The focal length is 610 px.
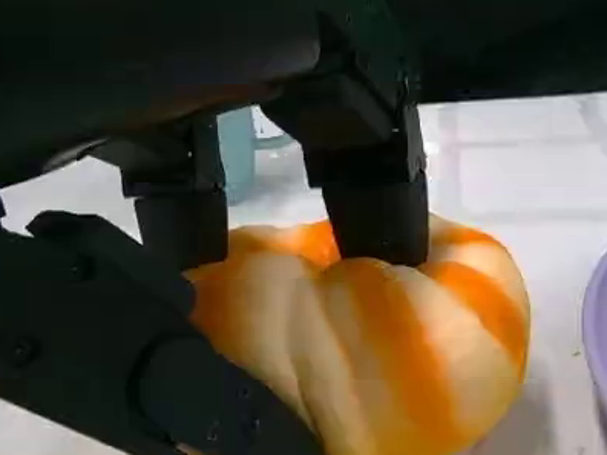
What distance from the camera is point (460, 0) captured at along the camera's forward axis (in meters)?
0.596

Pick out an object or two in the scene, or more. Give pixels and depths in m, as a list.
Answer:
- bread (362, 354): 0.129 m

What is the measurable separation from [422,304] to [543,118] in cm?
29.5

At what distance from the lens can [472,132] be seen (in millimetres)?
378

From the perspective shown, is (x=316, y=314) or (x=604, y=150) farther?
(x=604, y=150)

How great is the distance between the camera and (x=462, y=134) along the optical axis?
0.378m

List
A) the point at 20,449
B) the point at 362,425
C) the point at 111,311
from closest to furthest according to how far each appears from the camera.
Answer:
1. the point at 111,311
2. the point at 362,425
3. the point at 20,449

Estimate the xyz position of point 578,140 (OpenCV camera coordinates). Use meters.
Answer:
(0.160, -0.051, 0.344)

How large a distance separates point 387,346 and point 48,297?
0.238 ft

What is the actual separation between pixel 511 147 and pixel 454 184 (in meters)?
0.057

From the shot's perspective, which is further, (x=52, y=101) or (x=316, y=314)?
(x=316, y=314)

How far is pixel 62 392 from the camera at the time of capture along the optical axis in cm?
8.4

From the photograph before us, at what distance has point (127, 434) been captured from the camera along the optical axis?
90 mm

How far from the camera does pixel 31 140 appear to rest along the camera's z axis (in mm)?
63

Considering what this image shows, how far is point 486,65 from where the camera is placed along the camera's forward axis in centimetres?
62.1

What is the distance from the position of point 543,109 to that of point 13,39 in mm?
393

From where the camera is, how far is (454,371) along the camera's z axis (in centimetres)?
13.0

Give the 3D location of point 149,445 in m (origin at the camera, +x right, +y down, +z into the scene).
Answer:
(-0.024, 0.034, 0.093)
